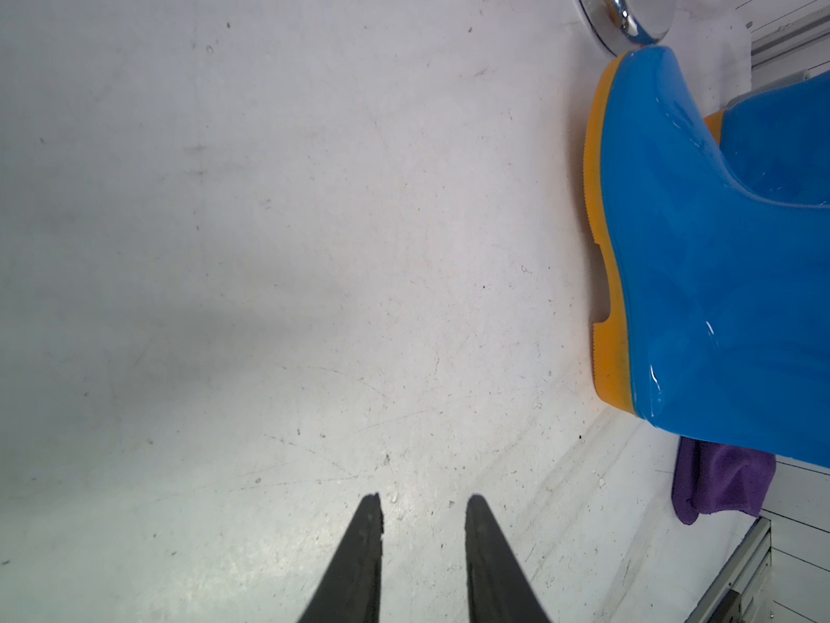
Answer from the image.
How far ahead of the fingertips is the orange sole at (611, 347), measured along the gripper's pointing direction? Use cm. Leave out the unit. 14.6
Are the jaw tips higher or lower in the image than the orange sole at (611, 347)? Lower.
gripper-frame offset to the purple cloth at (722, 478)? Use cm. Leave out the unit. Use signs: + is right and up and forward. [+30.9, -20.6, +17.5]
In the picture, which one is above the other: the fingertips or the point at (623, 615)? The fingertips.
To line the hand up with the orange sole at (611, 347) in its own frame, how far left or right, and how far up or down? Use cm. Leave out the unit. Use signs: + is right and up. [+14.1, -4.3]
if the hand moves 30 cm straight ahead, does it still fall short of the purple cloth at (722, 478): No.
